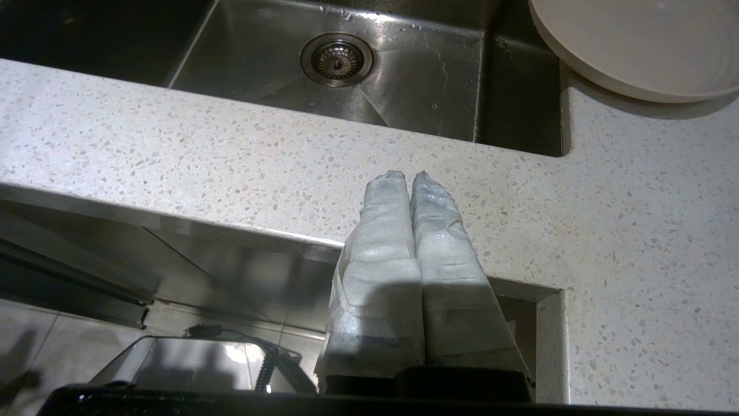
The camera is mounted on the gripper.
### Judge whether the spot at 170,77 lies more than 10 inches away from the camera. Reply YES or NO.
YES

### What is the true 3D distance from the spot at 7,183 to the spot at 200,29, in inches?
Approximately 18.0 inches

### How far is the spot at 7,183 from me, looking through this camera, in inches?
Approximately 9.6 inches

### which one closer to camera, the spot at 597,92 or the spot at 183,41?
The spot at 597,92

